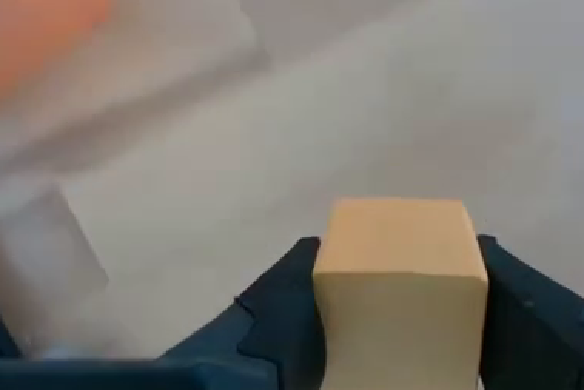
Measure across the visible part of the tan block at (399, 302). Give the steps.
Real size: about 2.8 cm
Edges: (317, 300), (486, 305)
Apparent size = sqrt((486 - 317)^2 + (305 - 300)^2) = 169 px
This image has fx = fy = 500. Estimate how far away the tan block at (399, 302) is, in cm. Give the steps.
Depth = focal length * real size / apparent size = 500 * 2.8 / 169 = 8.3 cm
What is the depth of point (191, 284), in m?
0.210
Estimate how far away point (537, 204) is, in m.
0.191
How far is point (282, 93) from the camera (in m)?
0.193
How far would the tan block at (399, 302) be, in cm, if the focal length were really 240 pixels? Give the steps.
Depth = focal length * real size / apparent size = 240 * 2.8 / 169 = 4.0 cm
